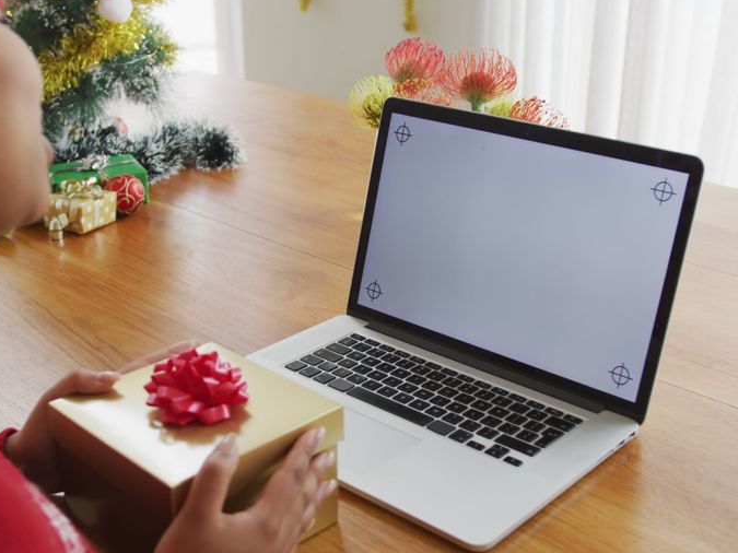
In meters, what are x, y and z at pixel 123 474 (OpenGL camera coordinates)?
(-0.17, -0.14, -0.69)

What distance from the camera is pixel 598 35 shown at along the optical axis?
2.49m

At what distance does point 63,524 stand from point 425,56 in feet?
2.45

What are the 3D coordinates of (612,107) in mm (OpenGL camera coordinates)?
(604, 419, -2548)

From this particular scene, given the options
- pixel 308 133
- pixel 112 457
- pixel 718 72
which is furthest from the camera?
pixel 718 72

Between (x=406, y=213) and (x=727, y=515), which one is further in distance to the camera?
(x=406, y=213)

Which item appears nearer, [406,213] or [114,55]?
[406,213]

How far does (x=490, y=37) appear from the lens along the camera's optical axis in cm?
277

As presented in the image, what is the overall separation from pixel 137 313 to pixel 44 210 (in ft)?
1.39

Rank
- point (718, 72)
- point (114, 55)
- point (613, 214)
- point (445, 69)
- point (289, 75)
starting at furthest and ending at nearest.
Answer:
point (289, 75), point (718, 72), point (114, 55), point (445, 69), point (613, 214)

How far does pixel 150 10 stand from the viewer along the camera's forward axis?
1446mm

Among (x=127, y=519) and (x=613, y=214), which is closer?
(x=127, y=519)

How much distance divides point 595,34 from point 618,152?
5.62ft

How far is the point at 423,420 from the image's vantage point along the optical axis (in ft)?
2.87

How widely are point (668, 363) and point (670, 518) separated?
253 millimetres

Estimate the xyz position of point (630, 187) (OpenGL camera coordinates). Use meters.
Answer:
(0.22, 0.08, -0.88)

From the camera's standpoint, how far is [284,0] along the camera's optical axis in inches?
134

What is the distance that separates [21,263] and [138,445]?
599 millimetres

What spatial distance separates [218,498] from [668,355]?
53cm

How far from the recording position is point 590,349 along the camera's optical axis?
891mm

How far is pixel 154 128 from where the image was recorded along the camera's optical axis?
61.8 inches

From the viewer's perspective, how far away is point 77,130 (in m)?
1.43

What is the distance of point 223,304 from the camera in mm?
1122
